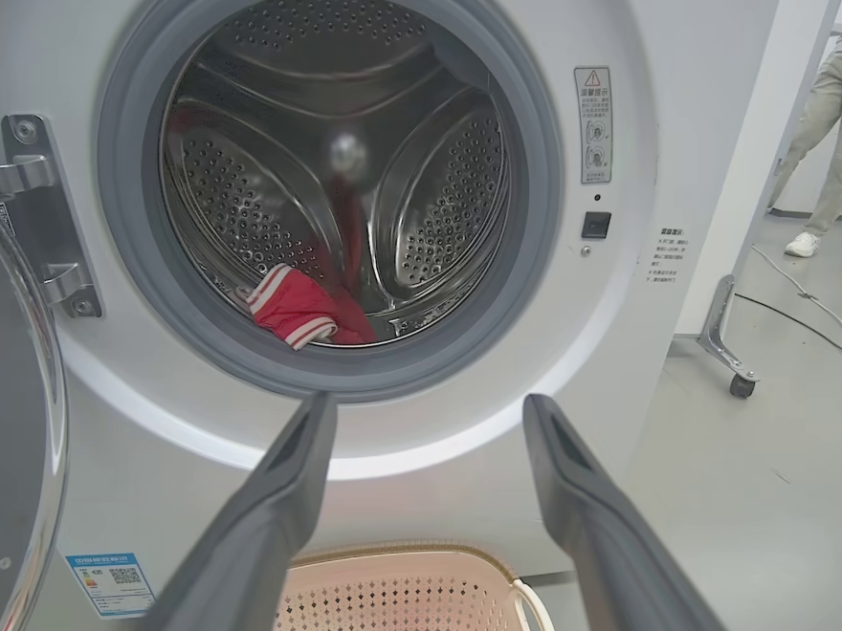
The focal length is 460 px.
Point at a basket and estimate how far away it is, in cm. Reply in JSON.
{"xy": [435, 593], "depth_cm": 48.3}
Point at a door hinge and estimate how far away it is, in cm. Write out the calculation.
Location: (23, 184)
Endpoints: (2, 121), (54, 304)
Span in the image = sqrt((54 - 2)^2 + (304 - 121)^2) = 190 px
Real span: about 11.4 cm
Depth = focal length * real span / span in the image = 460 * 11.4 / 190 = 27.6 cm
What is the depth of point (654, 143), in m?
0.33
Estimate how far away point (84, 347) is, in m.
0.34
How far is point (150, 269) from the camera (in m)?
0.33
